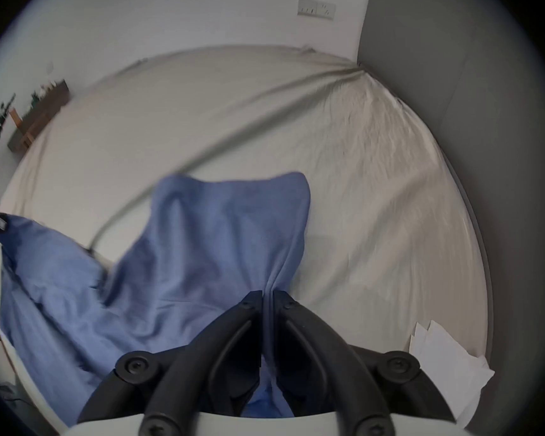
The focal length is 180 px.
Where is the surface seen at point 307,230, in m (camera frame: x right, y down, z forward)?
(0.031, 0.011, 0.157)

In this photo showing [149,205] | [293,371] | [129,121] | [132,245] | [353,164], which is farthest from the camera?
[129,121]

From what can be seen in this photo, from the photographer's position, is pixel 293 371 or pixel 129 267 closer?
pixel 293 371

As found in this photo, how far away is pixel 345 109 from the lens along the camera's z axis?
0.930 ft

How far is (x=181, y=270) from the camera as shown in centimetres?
12.2

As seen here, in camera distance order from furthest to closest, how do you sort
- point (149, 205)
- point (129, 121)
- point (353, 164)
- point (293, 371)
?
1. point (129, 121)
2. point (353, 164)
3. point (149, 205)
4. point (293, 371)

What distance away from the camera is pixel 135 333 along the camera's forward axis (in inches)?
3.78

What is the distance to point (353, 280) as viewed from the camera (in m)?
0.14

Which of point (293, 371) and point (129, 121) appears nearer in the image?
point (293, 371)

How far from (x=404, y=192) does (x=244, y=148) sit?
8.19 inches

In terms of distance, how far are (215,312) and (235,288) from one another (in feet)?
0.08

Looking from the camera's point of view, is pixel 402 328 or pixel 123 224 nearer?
pixel 402 328

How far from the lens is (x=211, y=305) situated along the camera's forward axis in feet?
0.38

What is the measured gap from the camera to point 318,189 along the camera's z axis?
0.594ft

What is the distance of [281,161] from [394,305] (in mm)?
186

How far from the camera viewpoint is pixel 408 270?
13.9 centimetres

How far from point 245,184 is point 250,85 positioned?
292mm

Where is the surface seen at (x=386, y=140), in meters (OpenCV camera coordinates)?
(0.194, -0.131, 0.247)

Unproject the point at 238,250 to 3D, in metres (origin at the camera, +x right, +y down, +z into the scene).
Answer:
(-0.026, 0.025, 0.136)

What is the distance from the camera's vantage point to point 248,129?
8.84 inches

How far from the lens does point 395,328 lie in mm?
112

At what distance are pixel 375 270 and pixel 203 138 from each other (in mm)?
250

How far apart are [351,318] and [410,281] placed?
74 mm
